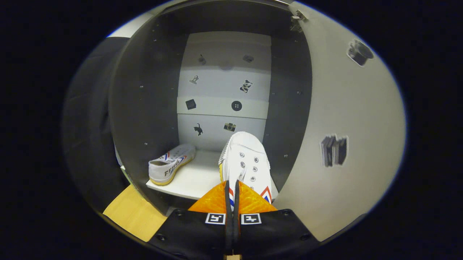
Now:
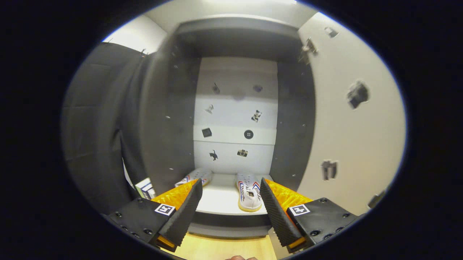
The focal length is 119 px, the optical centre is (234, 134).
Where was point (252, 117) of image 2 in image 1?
[241, 88]
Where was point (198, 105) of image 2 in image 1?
[183, 77]
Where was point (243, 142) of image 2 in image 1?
[231, 114]
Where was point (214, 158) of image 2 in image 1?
[199, 132]
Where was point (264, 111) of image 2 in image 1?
[255, 81]
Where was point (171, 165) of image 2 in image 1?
[146, 140]
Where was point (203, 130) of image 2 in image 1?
[187, 102]
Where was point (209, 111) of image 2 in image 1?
[194, 81]
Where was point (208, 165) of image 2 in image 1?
[192, 140]
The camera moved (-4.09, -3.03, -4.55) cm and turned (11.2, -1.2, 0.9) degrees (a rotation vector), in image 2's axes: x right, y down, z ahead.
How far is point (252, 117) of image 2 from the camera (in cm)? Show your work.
Match in image 1: (241, 88)
Lens distortion: too large to triangulate
Estimated depth ≈ 46.6 cm
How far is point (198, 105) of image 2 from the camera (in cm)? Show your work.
Match in image 1: (183, 77)
Lens distortion: too large to triangulate
Estimated depth ≈ 45.4 cm
